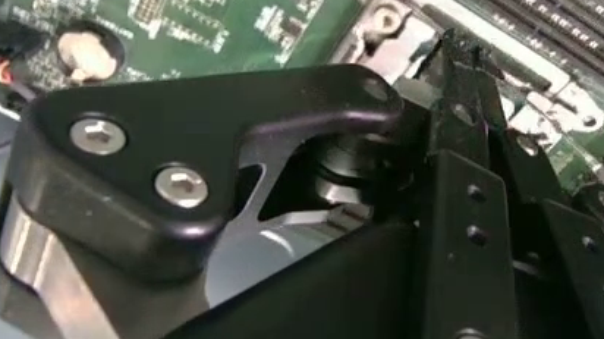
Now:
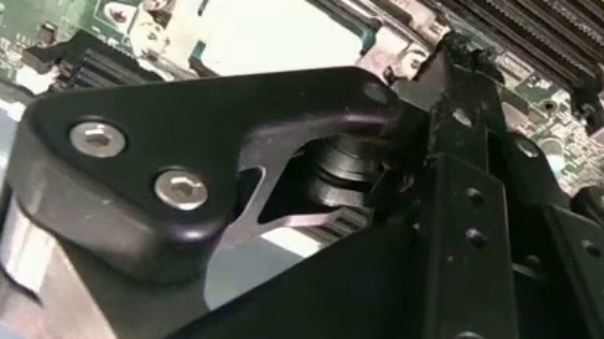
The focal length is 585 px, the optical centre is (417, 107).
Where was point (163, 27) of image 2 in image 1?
hidden
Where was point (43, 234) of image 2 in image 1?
on the gripper
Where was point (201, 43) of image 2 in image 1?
hidden
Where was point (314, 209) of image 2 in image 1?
on the gripper
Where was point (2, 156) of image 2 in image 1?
hidden
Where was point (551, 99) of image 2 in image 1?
out of view
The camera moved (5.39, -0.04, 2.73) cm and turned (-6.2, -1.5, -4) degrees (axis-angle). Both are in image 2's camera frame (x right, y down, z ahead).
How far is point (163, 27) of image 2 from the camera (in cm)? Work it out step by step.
In image 1: hidden, so can't triangulate
Estimated depth ≈ 17.7 cm
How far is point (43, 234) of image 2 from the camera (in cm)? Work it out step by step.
In image 1: it moves with the camera, so can't triangulate
Estimated depth ≈ 6.8 cm
